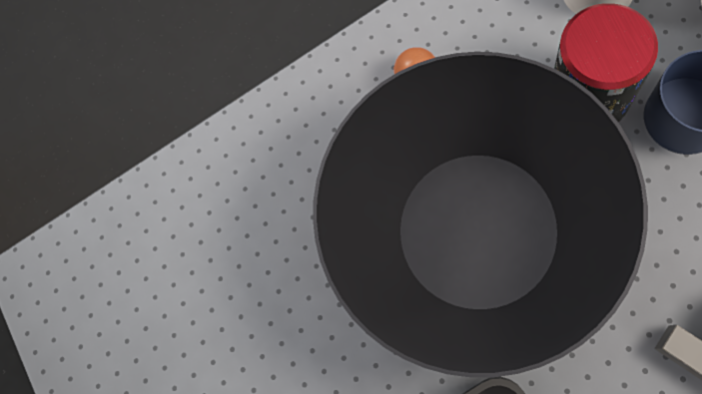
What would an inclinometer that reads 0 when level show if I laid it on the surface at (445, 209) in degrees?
0 degrees
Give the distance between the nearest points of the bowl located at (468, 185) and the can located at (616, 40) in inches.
0.3 in
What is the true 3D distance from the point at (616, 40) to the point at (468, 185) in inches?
7.2 in
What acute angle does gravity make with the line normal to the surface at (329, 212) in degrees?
76 degrees
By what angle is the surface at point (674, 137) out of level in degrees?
90 degrees
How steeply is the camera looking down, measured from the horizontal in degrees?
72 degrees
